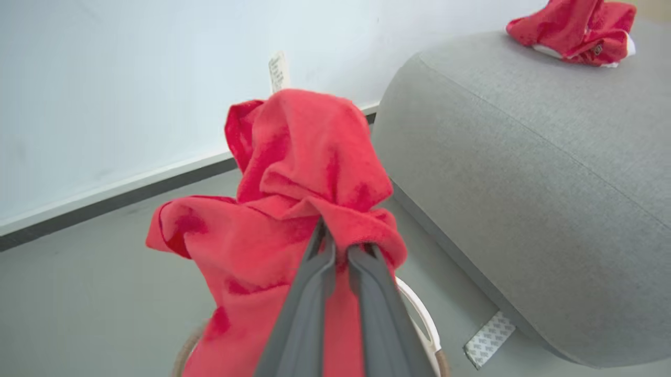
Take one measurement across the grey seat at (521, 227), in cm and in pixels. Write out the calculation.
Actual size ≈ 47.2 cm
Edges: (521, 46), (521, 329)
Size in the image = 329 - 46 = 283 px
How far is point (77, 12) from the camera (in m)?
0.337
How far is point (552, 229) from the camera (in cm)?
31.1
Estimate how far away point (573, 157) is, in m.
0.293
